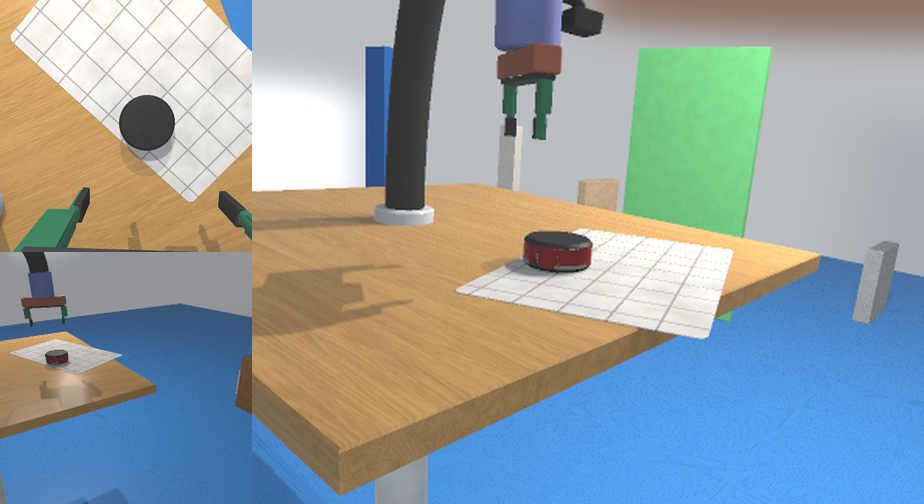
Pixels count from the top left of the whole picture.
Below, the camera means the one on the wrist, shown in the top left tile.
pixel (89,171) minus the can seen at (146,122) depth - 4.4 cm.
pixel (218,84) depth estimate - 27.3 cm.
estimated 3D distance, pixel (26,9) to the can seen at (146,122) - 26.2 cm.
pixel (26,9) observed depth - 26.2 cm.
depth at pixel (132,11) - 26.1 cm.
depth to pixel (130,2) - 26.0 cm.
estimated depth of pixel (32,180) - 28.9 cm.
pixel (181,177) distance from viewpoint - 28.8 cm.
